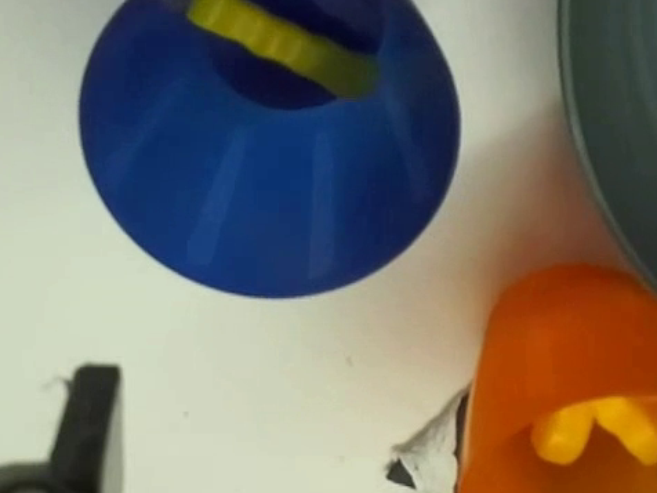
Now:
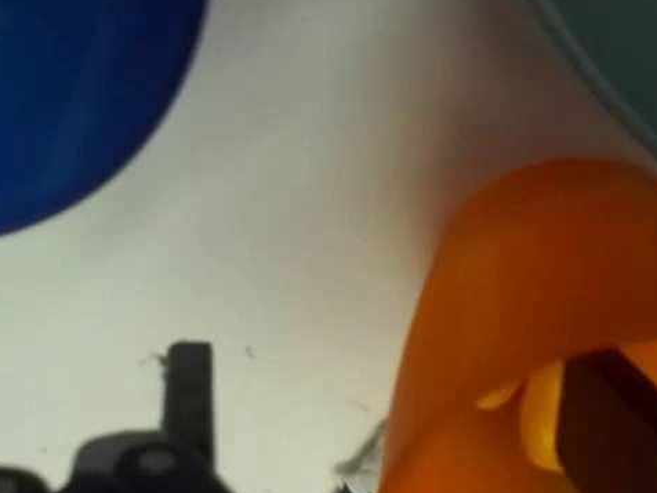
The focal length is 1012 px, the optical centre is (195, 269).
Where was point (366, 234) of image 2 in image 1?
[445, 292]
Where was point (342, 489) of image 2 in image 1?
[396, 462]
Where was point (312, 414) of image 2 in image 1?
[383, 408]
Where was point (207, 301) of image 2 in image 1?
[326, 322]
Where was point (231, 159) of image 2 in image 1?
hidden
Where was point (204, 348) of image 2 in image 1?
moved
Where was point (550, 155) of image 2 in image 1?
[576, 258]
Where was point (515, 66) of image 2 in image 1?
[563, 200]
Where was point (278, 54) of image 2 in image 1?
hidden
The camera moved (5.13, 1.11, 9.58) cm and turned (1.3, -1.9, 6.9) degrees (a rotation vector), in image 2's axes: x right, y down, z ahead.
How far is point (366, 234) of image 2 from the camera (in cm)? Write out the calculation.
In image 1: (445, 292)
Lens distortion: small
With the camera's turn undone = (445, 292) rotated by (-1.3, 1.9, -6.9) degrees = (483, 283)
Shift in x = 483 − 366 = 117 px
Pixels from centre = 483 − 195 = 288 px
Depth = (focal length × move right − pixels from centre × move ahead) / shift = (1012 × 5.13 − 288 × 9.58) / 117 = (5191.56 − 2759.04) / 117 = 2432.52 / 117 = 20.8 cm
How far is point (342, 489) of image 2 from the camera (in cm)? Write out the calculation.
In image 1: (396, 462)
Lens distortion: small
With the camera's turn undone = (396, 462) rotated by (-1.3, 1.9, -6.9) degrees = (455, 459)
Shift in x = 455 − 342 = 113 px
Pixels from centre = 455 − 195 = 260 px
Depth = (focal length × move right − pixels from centre × move ahead) / shift = (1012 × 5.13 − 260 × 9.58) / 113 = (5191.56 − 2490.8) / 113 = 2700.76 / 113 = 23.9 cm
